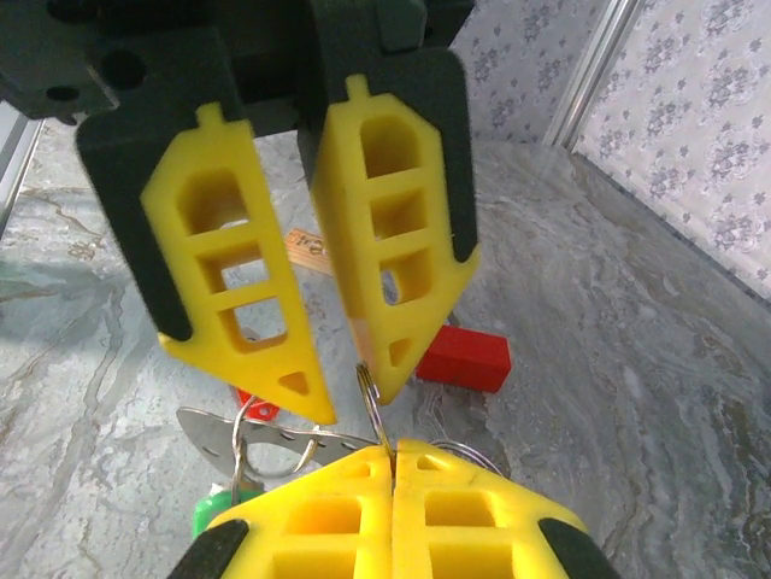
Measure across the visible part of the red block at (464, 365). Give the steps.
True span: about 4.0 cm
Edges: (460, 387), (471, 331)
Span in the image = sqrt((471 - 460)^2 + (387 - 331)^2) = 57 px
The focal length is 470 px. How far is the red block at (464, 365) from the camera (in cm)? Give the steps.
Depth = focal length * true span / span in the image = 470 * 4.0 / 57 = 33.0 cm
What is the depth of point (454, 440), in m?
0.298
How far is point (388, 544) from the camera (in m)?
0.059
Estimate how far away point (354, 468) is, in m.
0.081
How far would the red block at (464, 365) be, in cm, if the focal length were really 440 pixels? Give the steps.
Depth = focal length * true span / span in the image = 440 * 4.0 / 57 = 30.9 cm
